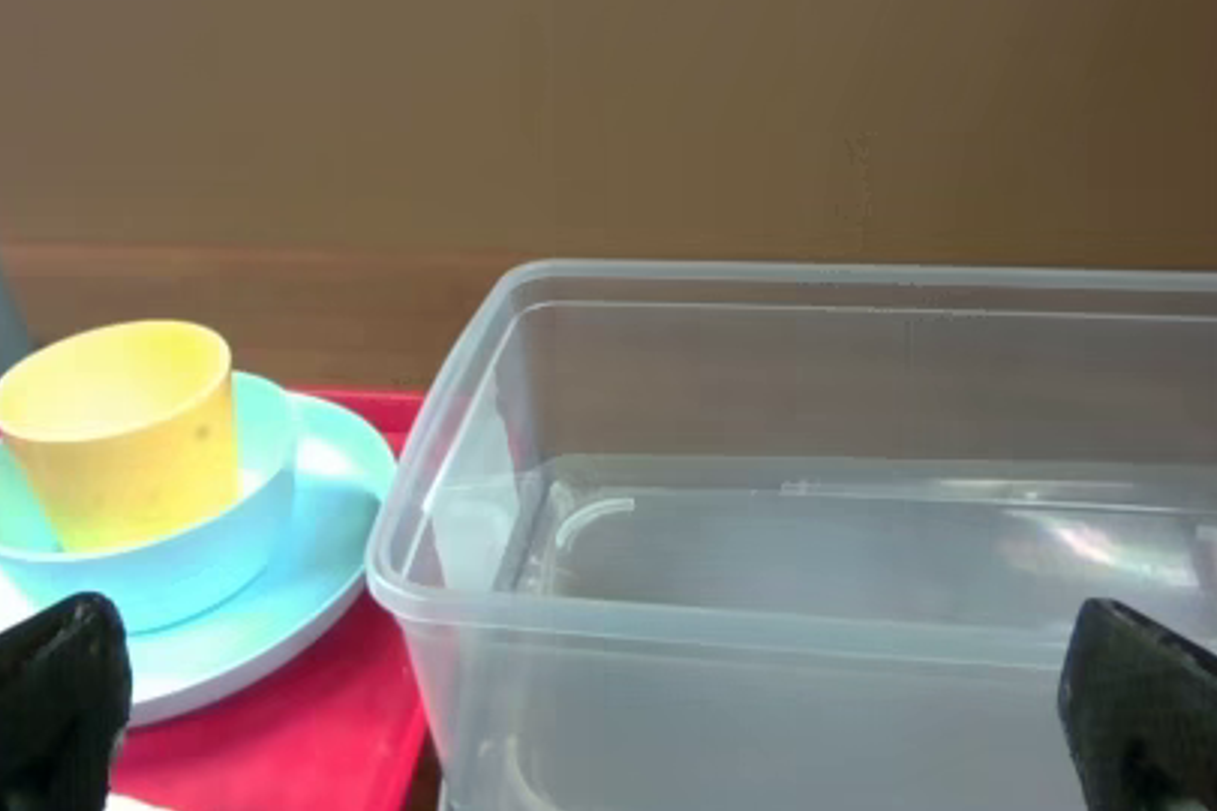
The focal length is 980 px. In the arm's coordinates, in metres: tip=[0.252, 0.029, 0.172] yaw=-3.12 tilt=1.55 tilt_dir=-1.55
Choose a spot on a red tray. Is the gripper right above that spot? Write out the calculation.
Red tray: at (292, 755)
Where the gripper would land: below the image
Gap right in the image ≈ -0.100 m
Gap up in the image ≈ 0.136 m
Image right, in the arm's axes = (cos(yaw), sin(yaw)) = (cos(-3.12), sin(-3.12)) = (-1.000, -0.022)
Image up, in the arm's axes = (-sin(yaw), cos(yaw)) = (0.022, -1.000)
Move = gap right × image right + gap up × image up = -0.100 × (-1.000, -0.022) + 0.136 × (0.022, -1.000) = (0.103, -0.134) m
New position = tip + move = (0.252, 0.029) + (0.103, -0.134) = (0.355, -0.105) m
Length of the move = √(0.103² + (-0.134)²) = 0.169 m
Lined up (within 0.02 m)? 0.169 ≥ 0.02, so no
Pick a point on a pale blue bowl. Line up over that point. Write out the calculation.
Pale blue bowl: at (166, 578)
Where the gripper would land: below the image
Gap right in the image ≈ -0.146 m
Gap up in the image ≈ 0.173 m
Image right, in the arm's axes = (cos(yaw), sin(yaw)) = (cos(-3.12), sin(-3.12)) = (-1.000, -0.022)
Image up, in the arm's axes = (-sin(yaw), cos(yaw)) = (0.022, -1.000)
Move = gap right × image right + gap up × image up = -0.146 × (-1.000, -0.022) + 0.173 × (0.022, -1.000) = (0.150, -0.170) m
New position = tip + move = (0.252, 0.029) + (0.150, -0.170) = (0.402, -0.141) m
Length of the move = √(0.150² + (-0.170)²) = 0.227 m
Already lined up (within 0.02 m)? 0.227 ≥ 0.02, so no
